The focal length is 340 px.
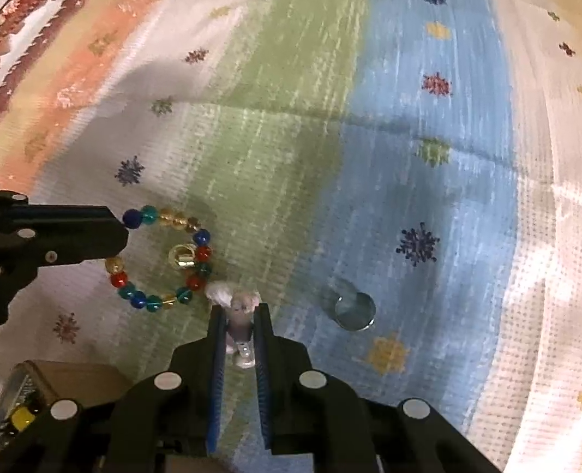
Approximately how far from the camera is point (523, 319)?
0.495ft

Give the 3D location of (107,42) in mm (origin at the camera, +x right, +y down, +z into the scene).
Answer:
(-186, -208, 272)

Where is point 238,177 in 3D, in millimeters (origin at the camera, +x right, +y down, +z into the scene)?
(-31, -36, 200)

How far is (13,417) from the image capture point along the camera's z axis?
0.111 metres

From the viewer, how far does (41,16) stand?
0.354 m

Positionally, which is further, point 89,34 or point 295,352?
point 89,34

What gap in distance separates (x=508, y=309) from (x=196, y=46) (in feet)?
0.971

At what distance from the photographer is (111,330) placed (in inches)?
7.06

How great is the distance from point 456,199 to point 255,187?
0.390ft

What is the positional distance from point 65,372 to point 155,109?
19.3 centimetres

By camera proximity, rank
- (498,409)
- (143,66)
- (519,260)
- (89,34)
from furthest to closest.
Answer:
(89,34) → (143,66) → (519,260) → (498,409)

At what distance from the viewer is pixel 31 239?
9.1 centimetres

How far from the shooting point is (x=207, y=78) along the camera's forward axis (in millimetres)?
229

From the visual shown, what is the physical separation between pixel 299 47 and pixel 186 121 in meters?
0.104

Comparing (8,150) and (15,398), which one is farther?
(8,150)

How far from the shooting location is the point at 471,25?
216 millimetres

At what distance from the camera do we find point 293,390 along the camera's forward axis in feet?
0.260

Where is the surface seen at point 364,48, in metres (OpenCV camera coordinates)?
(0.059, -0.138, 0.218)

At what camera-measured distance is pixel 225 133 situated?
21.0 centimetres

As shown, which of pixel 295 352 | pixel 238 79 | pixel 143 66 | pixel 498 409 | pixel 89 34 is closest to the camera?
pixel 295 352

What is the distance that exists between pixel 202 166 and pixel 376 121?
0.114 metres

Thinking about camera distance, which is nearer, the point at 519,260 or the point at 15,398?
the point at 15,398

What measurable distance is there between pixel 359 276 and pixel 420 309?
37 millimetres
